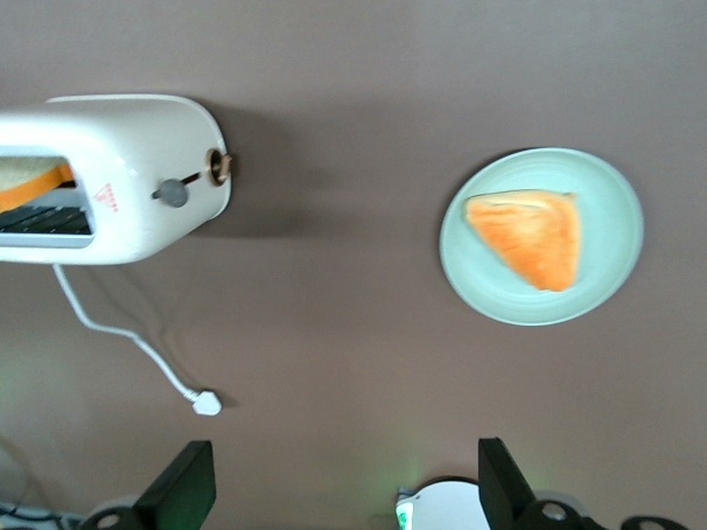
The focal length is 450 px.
How much more forward travel do the fingers need to be level with the button at column 172, row 194?
=> about 229 mm
Which horizontal and vertical shift centers the end effector on the button at column 172, row 194?
=> 163 mm left; 97 mm up
